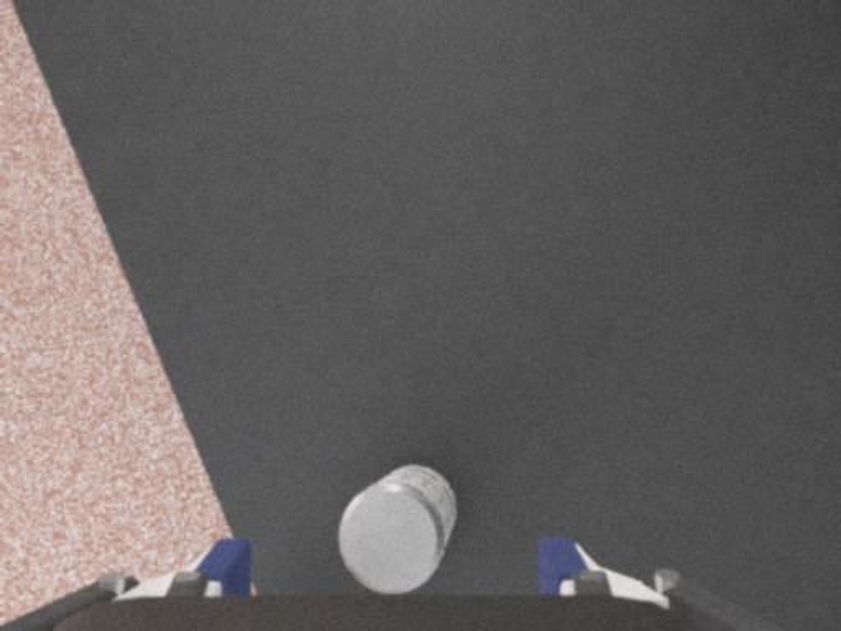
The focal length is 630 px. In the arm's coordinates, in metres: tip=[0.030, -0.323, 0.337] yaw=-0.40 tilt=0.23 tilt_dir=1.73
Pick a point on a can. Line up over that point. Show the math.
Can: at (398, 529)
Going straight down, the gripper lands at: (468, 453)
Offset right in the picture ≈ -0.037 m
Offset up in the picture ≈ -0.038 m
Picture right, in the arm's axes = (cos(yaw), sin(yaw)) = (cos(-0.40), sin(-0.40)) = (0.921, -0.389)
Picture up, in the arm's axes = (-sin(yaw), cos(yaw)) = (0.389, 0.921)
Move = offset right × picture right + offset up × picture up = -0.037 × (0.921, -0.389) + (-0.038) × (0.389, 0.921) = (-0.049, -0.021) m
New position = tip + move = (0.030, -0.323) + (-0.049, -0.021) = (-0.019, -0.344) m
Length of the move = √((-0.049)² + (-0.021)²) = 0.053 m
Lined up already (within 0.02 m)? 0.053 ≥ 0.02, so no
